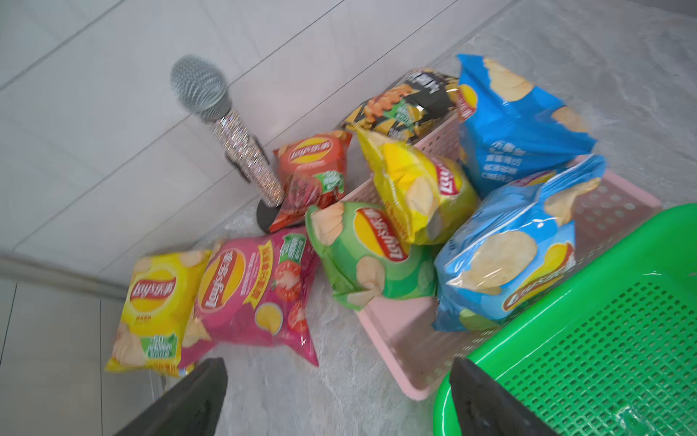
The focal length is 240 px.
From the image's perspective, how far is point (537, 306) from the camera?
0.777 ft

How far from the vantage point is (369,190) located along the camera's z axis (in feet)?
1.21

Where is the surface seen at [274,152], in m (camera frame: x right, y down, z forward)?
(-0.138, -0.142, 0.508)

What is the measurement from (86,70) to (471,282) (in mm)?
515

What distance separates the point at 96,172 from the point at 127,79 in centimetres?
15.2

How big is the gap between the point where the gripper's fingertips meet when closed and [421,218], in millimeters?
190

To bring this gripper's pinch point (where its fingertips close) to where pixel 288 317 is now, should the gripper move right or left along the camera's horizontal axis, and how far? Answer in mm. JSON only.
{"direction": "left", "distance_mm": 66}

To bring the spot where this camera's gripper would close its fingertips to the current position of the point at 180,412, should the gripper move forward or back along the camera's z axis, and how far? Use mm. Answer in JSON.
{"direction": "back", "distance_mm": 27}

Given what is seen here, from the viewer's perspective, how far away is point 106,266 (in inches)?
18.60

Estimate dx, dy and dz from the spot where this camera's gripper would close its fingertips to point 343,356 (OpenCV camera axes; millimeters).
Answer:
(4, 131, 266)

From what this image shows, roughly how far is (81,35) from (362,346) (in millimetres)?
521

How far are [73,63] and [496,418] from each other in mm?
506

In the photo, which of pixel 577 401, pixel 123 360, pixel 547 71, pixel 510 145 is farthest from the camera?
pixel 547 71

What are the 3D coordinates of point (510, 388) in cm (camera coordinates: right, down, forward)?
(20.3, 18.2, 28.9)

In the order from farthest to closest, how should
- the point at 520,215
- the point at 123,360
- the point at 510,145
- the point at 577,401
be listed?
1. the point at 123,360
2. the point at 577,401
3. the point at 510,145
4. the point at 520,215

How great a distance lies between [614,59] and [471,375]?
652 mm

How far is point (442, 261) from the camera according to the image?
232 millimetres

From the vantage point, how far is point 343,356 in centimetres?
36.1

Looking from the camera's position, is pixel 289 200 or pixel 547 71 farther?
pixel 547 71

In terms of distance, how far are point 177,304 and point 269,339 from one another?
19.5 cm

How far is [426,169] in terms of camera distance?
27.3 cm

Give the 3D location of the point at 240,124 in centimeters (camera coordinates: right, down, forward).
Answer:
(-11.8, -11.1, 28.7)

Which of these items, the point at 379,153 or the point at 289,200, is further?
the point at 289,200

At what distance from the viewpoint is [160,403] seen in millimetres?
69

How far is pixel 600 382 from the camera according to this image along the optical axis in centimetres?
27.2

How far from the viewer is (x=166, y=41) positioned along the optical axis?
1.102 feet
